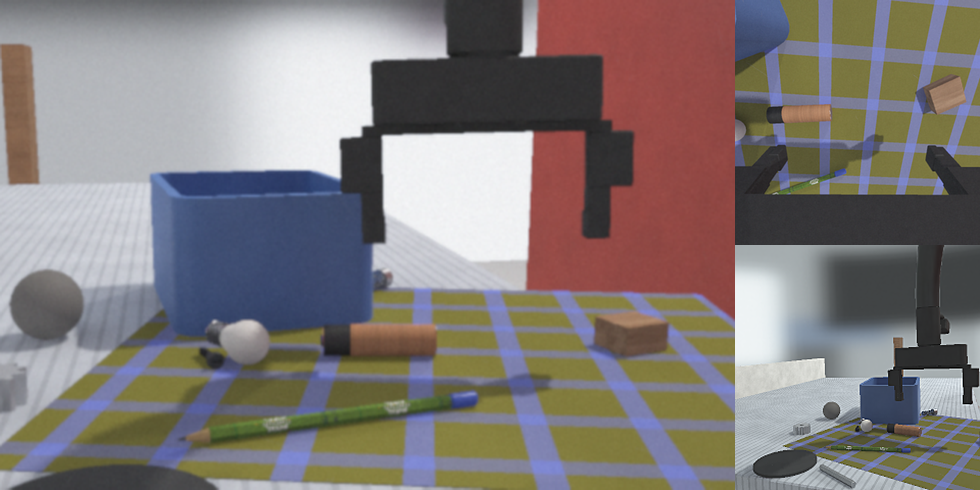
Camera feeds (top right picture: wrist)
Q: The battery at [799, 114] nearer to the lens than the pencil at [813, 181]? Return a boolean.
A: true
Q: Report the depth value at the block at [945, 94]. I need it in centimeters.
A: 18 cm
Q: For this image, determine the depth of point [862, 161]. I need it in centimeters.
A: 23 cm
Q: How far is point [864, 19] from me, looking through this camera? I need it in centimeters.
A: 17 cm
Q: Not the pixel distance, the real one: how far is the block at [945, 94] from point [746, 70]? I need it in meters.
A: 0.20 m
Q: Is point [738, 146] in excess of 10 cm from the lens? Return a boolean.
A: true
